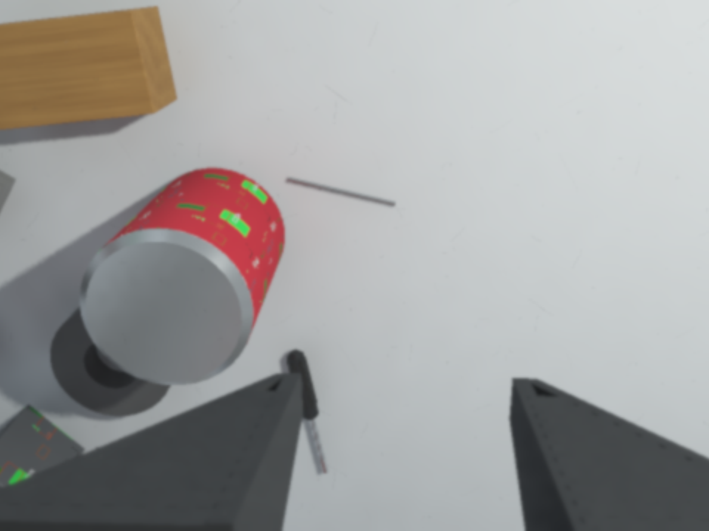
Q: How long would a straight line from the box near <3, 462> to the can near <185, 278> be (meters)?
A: 0.199 m
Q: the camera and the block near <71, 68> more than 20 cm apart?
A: yes
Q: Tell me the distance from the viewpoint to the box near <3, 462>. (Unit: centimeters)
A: 43.4 cm
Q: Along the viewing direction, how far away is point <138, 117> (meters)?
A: 0.408 m
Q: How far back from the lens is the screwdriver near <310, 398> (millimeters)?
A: 455 mm
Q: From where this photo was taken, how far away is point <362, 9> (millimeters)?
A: 381 mm
